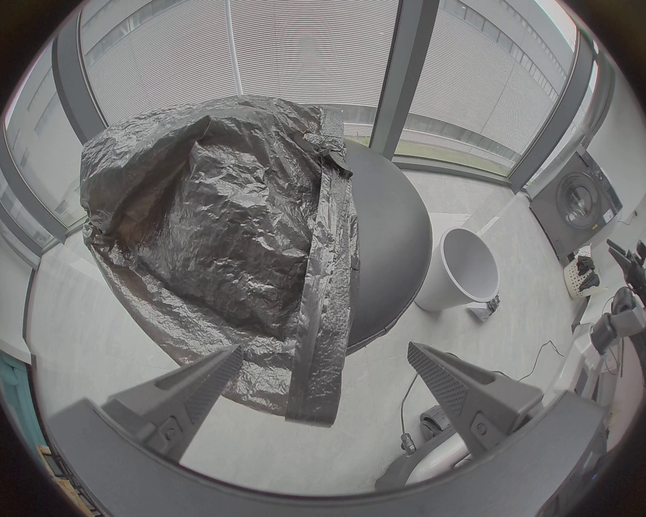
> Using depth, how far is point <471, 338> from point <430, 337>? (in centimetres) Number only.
19.6
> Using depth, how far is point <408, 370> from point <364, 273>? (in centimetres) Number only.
53.4
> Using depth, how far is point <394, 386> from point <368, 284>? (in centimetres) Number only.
52.2
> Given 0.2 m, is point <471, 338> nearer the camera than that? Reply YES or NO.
NO
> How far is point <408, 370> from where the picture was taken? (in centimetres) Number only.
46.5
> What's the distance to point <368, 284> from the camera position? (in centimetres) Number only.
13.0
